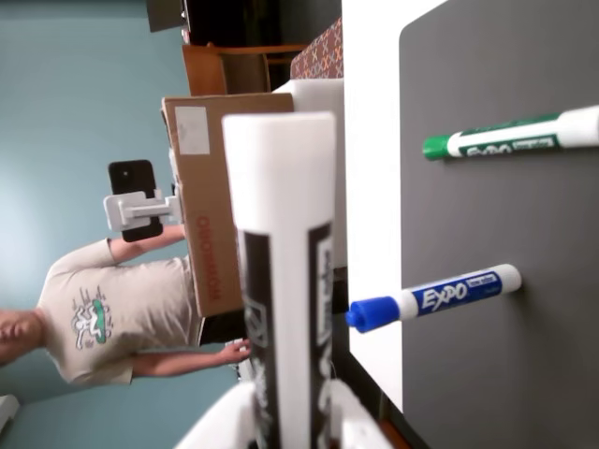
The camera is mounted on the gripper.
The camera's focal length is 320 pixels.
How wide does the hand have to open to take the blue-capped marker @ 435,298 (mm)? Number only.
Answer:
15
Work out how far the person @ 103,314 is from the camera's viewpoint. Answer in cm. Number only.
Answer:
99.7
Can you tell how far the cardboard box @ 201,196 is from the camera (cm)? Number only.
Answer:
58.7
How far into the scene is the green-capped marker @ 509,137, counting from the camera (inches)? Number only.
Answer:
7.3
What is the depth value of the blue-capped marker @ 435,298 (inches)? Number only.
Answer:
7.3
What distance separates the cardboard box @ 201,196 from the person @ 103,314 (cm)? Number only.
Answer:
66.9
